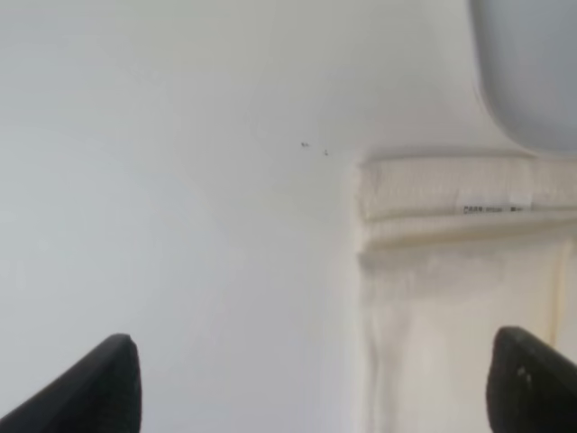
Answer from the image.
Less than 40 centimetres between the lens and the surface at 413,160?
Yep.
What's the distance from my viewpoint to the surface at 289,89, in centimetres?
Approx. 21.1 centimetres.
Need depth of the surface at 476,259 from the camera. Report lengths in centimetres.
Approx. 22.3 centimetres.
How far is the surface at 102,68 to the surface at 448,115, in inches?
Approx. 5.3 inches.
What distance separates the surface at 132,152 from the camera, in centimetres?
Approx. 21.7 centimetres.
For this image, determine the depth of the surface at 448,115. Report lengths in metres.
Approx. 0.211 metres.
